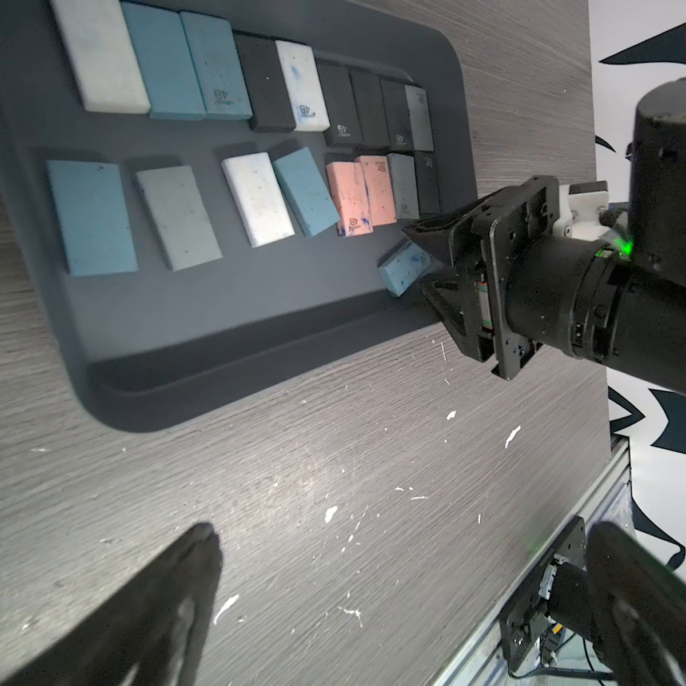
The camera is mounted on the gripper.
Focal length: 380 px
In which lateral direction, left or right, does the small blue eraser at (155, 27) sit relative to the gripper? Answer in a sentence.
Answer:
To center on the small blue eraser at (155, 27), the arm must translate left.
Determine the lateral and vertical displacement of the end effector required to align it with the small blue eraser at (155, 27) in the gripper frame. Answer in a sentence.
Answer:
In the gripper's own frame, pointing the fingers straight at the small blue eraser at (155, 27) calls for a shift of 4.4in to the left and 5.0in up.
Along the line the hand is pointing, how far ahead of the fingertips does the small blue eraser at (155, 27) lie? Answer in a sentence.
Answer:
Ignoring sideways offset, the small blue eraser at (155, 27) is ahead of the fingertips along the approach axis by 6.2in.
